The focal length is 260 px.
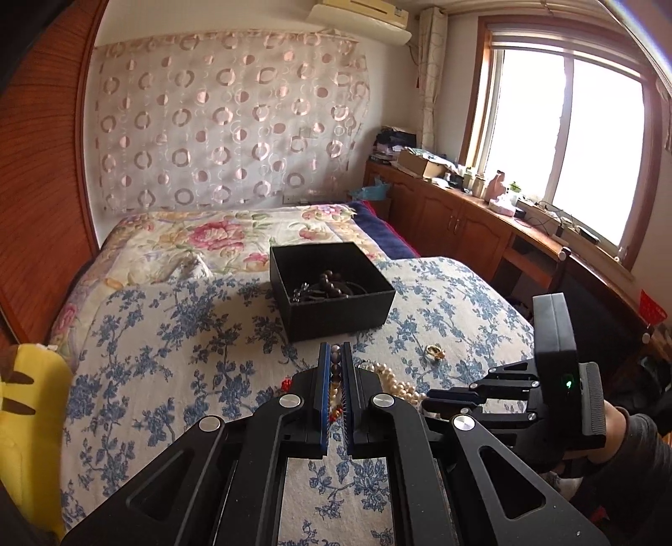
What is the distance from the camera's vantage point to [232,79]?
133.5 centimetres

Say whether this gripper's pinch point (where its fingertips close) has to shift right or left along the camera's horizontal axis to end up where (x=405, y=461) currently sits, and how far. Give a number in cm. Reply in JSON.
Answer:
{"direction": "right", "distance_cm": 1.8}

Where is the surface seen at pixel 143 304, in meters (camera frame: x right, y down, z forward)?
(-0.270, 0.026, 0.289)

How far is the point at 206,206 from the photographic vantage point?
1.84m

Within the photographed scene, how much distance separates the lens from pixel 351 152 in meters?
2.06

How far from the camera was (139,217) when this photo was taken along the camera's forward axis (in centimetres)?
103.9

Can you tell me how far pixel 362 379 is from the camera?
9.0cm

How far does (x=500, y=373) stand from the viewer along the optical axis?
20.2 centimetres

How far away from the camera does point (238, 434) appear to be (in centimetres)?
6.5

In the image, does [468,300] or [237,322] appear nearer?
[237,322]

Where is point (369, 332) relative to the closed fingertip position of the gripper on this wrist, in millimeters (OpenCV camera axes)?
(42, 23, 186)

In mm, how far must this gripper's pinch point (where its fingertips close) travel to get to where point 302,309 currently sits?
133

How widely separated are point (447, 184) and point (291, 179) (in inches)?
48.91

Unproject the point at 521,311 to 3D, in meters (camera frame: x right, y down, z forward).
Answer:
(1.205, 0.169, 1.355)

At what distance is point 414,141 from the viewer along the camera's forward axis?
194.3 centimetres

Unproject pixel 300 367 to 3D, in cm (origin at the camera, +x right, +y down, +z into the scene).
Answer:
(-3.6, 8.5, 25.9)

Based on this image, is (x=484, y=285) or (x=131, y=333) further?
(x=484, y=285)

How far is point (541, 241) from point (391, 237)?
0.81m

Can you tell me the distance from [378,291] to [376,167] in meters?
2.06

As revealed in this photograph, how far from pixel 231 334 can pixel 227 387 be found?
0.239 ft

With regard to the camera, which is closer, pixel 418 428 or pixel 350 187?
pixel 418 428

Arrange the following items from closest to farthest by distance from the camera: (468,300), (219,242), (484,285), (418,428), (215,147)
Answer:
(418,428) → (468,300) → (484,285) → (219,242) → (215,147)

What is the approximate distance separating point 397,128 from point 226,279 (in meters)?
2.22

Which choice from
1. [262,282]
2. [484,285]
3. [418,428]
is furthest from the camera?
[484,285]

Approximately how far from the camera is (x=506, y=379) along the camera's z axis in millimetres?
194

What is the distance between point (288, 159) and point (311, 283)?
187.7 centimetres

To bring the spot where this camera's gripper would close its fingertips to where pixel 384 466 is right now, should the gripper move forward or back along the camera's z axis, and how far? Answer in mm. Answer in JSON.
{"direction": "forward", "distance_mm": 49}
